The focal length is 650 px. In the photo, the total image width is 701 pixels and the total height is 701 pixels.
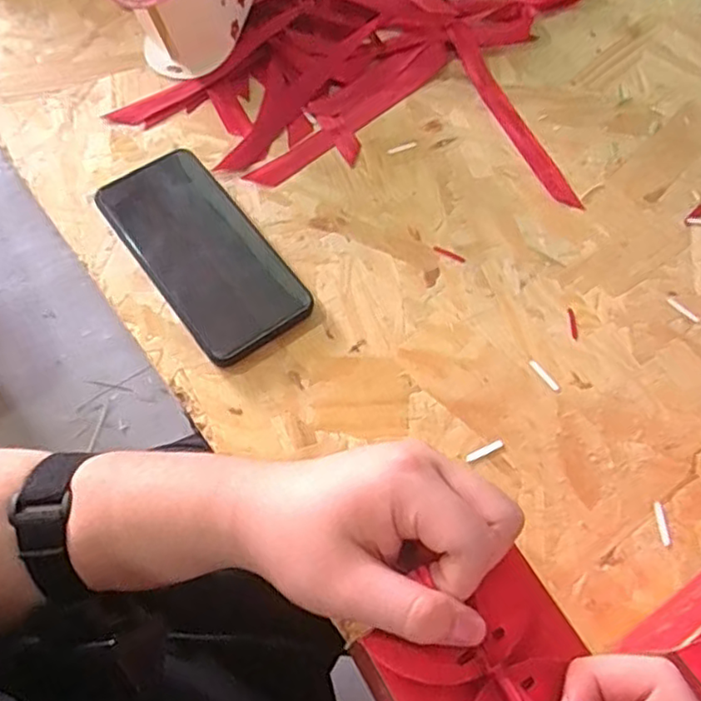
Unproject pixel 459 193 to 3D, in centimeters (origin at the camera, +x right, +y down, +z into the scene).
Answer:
(8.0, -11.5, 47.4)

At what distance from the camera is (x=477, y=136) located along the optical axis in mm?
499

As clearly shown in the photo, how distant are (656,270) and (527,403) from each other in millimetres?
144

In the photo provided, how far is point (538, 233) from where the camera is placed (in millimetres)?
460

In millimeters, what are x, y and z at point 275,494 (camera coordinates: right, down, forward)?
(-33, 62, 279)

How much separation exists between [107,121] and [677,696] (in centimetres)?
49.9

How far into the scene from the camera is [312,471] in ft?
0.93

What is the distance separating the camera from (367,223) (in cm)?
45.9

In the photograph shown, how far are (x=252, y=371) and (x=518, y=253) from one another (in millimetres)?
201

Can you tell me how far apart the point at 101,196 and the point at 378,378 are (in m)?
0.23

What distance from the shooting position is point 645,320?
1.415 ft

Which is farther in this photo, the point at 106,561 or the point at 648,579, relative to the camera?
the point at 648,579

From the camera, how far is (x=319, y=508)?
264mm

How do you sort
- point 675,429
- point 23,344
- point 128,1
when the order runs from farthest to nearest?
point 23,344, point 128,1, point 675,429

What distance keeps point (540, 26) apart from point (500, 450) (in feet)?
1.26

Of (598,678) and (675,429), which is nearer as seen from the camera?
(598,678)

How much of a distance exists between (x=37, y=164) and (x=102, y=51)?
123 mm

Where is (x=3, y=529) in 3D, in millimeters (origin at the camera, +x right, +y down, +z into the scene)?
(-159, 82, 296)

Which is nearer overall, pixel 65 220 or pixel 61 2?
pixel 65 220

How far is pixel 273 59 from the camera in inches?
20.46

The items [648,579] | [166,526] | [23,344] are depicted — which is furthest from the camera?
[23,344]

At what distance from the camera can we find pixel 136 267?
438mm

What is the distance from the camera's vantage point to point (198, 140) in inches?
19.23
